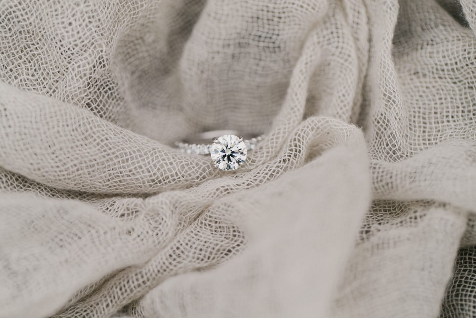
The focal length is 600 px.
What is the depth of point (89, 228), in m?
0.114
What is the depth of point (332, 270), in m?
0.103
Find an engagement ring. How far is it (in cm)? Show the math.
Location: (220, 147)
Edge pixels: (175, 144), (252, 149)
Size in the image = sqrt((252 - 175)^2 + (149 - 144)^2) = 77 px
Real size ≈ 1.7 cm
Depth = focal length * real size / size in the image = 600 * 1.7 / 77 = 13.2 cm
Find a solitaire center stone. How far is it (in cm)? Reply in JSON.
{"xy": [228, 152], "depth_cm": 12.6}
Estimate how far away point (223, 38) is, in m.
0.129
